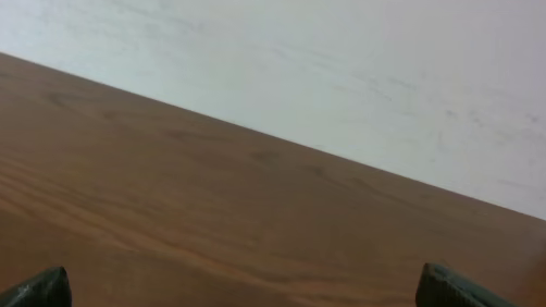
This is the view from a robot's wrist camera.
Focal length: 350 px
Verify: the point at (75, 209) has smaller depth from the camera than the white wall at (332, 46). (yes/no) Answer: Yes
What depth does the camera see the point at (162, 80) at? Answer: 60.1cm.
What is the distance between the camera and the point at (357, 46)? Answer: Looks like 55.4cm.
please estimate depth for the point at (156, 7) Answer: Around 55.0cm.
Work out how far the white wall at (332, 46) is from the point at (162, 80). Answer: Close to 28.7cm.
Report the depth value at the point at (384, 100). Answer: Maybe 58.7cm.
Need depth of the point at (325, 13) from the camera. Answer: 53.7cm from the camera.
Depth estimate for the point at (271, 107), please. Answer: 60.8cm.
